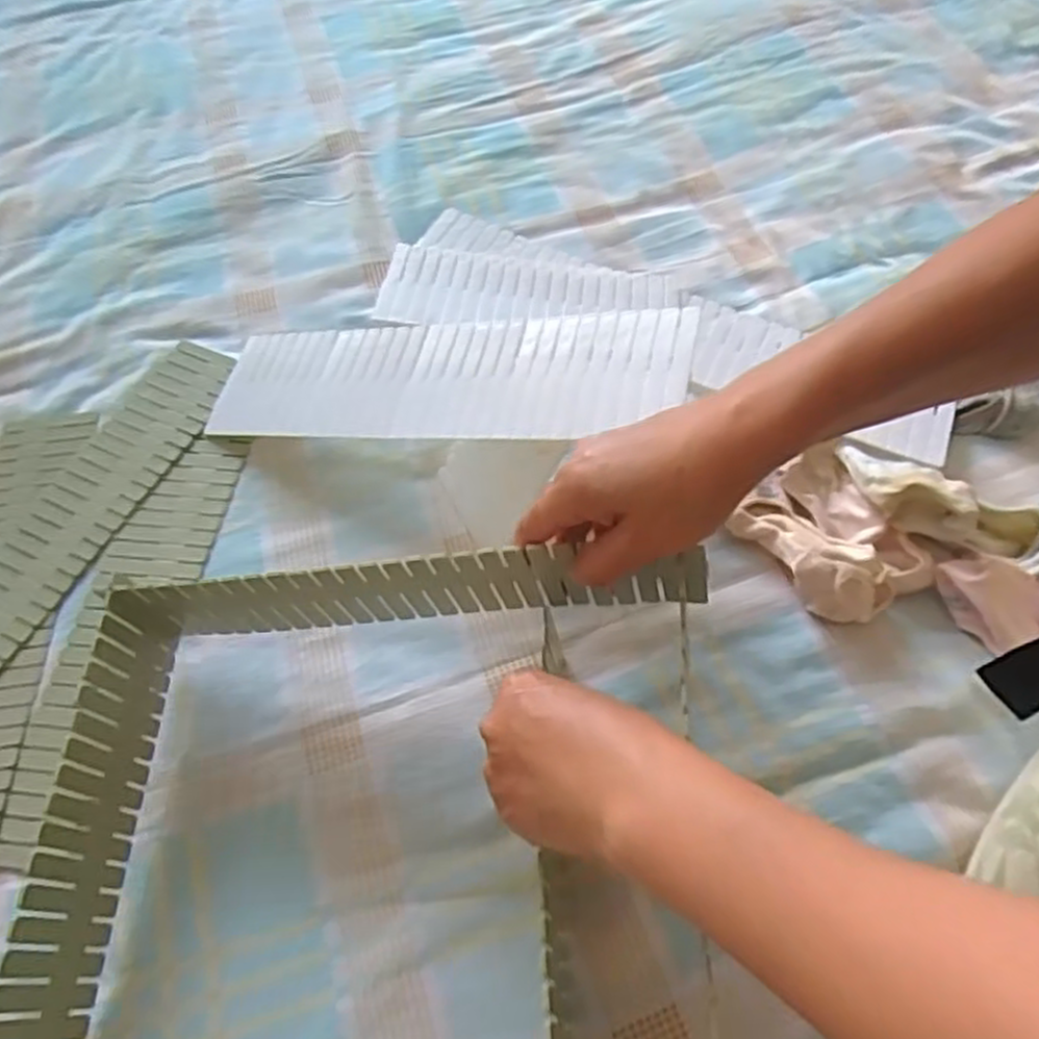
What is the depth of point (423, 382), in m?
0.53
